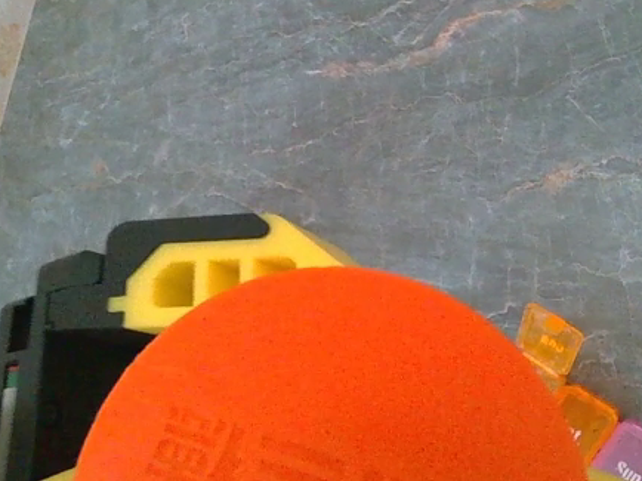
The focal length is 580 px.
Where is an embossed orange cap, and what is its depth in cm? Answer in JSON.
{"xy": [330, 446], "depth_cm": 5.5}
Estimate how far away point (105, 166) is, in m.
0.50
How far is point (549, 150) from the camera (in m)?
0.31
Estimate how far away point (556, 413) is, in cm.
5.7
